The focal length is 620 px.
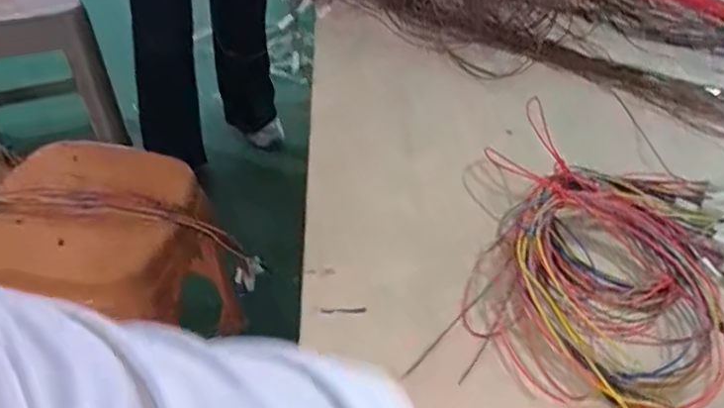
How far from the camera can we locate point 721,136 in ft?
2.54

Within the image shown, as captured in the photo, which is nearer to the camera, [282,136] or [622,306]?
[622,306]

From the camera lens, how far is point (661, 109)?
80.2cm

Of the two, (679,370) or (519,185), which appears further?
(519,185)

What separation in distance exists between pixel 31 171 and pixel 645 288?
2.676 ft

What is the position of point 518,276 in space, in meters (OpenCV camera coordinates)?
(0.144, 0.067, 0.561)

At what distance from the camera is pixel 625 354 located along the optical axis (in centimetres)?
52.3

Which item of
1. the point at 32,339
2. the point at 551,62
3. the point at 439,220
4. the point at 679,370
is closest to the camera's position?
the point at 32,339

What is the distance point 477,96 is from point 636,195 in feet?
0.71

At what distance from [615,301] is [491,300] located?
0.12m

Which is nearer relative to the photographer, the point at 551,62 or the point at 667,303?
the point at 667,303

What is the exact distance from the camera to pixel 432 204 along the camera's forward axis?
2.134ft

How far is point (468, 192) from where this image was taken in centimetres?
65.6

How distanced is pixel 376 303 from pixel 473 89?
0.34 metres

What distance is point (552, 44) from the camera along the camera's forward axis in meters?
0.86

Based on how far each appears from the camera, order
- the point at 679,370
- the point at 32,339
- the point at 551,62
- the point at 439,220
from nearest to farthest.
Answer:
the point at 32,339 < the point at 679,370 < the point at 439,220 < the point at 551,62

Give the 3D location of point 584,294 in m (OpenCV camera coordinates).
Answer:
(0.207, 0.084, 0.567)

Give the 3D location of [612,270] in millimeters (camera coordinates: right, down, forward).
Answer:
(243, 65, 589)

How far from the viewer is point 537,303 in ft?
1.78

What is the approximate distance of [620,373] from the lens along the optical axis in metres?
0.50

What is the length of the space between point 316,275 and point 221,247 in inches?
18.24

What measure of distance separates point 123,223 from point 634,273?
69.6 cm

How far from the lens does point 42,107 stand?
163.8cm
